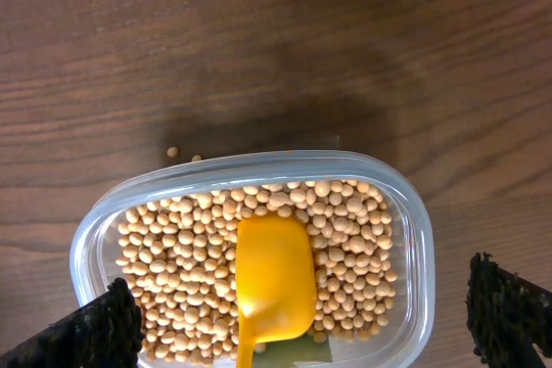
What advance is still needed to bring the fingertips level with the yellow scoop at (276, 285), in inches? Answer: 2.0 inches.
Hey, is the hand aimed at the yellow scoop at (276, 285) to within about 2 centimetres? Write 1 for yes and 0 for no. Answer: 0
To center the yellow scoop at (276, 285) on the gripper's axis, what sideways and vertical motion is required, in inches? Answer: Left by 0.3 inches; down by 1.5 inches.
